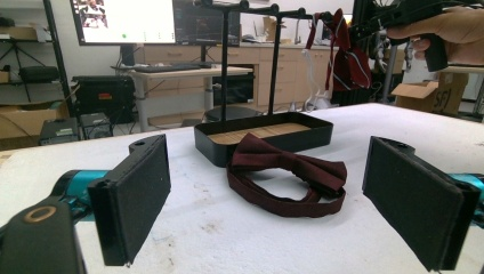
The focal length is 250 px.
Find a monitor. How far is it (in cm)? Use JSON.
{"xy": [113, 22], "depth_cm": 142.9}
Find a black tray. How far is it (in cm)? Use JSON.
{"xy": [301, 136], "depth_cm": 34.4}
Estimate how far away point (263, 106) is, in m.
2.905
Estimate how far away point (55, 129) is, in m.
1.313
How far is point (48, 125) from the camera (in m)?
1.397
